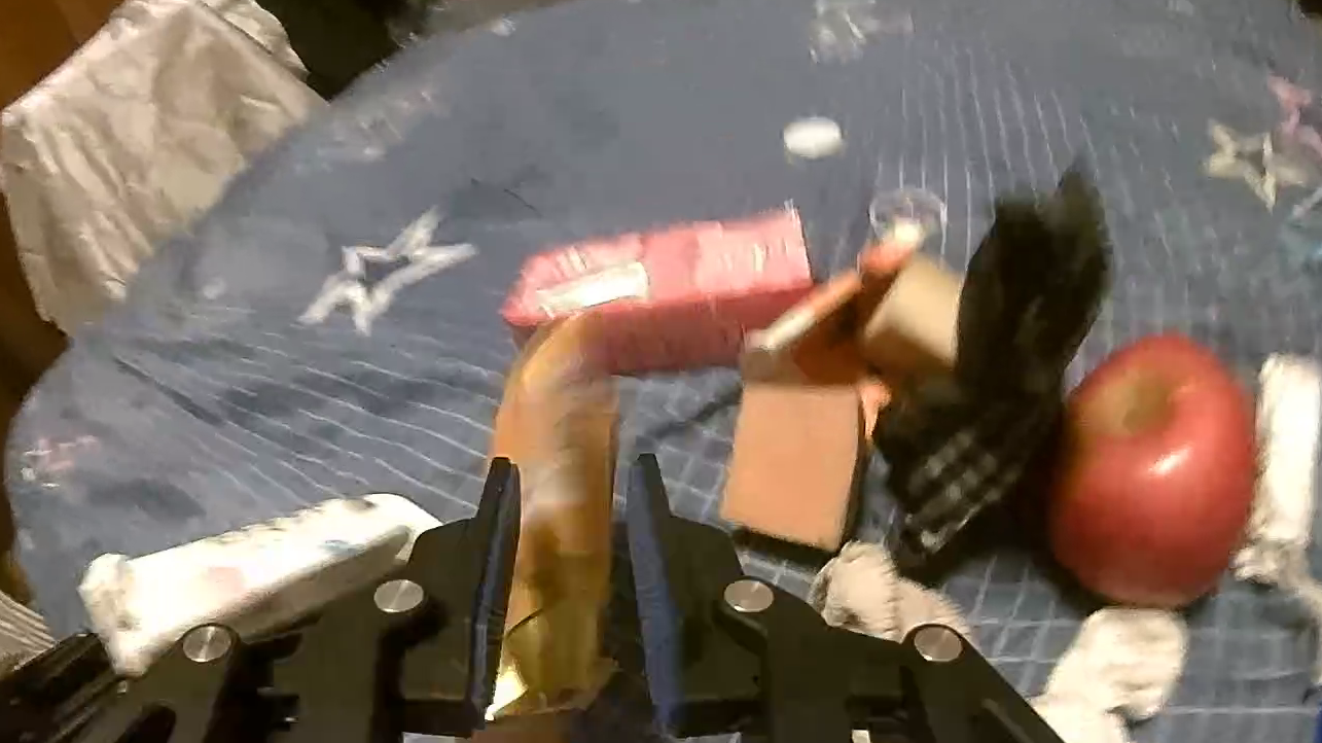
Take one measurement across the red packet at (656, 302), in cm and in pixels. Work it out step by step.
Real size ≈ 12.4 cm
Opposite edges: (510, 327), (810, 277)
Size in pixels = √((810 - 510)² + (327 - 277)²) = 304 px
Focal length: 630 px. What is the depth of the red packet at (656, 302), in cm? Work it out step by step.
Depth = focal length × real size / size in pixels = 630 × 12.4 / 304 = 25.7 cm
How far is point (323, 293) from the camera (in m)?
0.449
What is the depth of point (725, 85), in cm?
46.4
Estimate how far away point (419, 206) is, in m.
0.512
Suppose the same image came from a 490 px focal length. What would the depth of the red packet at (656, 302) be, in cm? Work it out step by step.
Depth = focal length × real size / size in pixels = 490 × 12.4 / 304 = 20.0 cm
